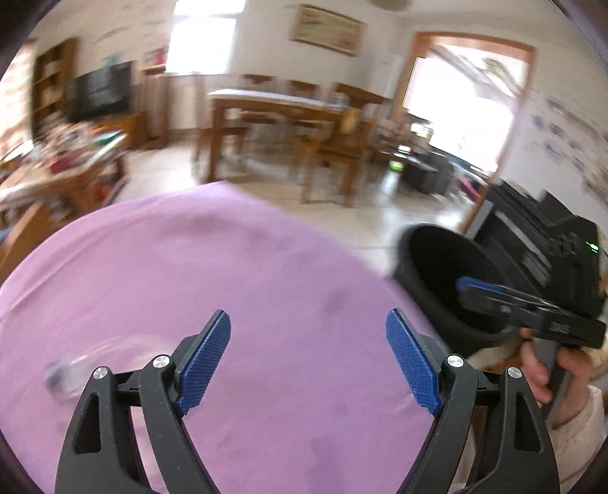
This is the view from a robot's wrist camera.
Q: Which object, the purple tablecloth at (228, 274) or the bin at (433, 266), has more distance to the camera?
A: the bin
Q: Would you say the surface at (328, 355) or the surface at (279, 122) is farther from the camera?
A: the surface at (279, 122)
Q: So is the surface at (272, 90) further from the camera than 4 m, would you say? (Y/N)
A: N
Q: how far away is the surface at (182, 287) from the camera in this shot
A: roughly 0.19 m
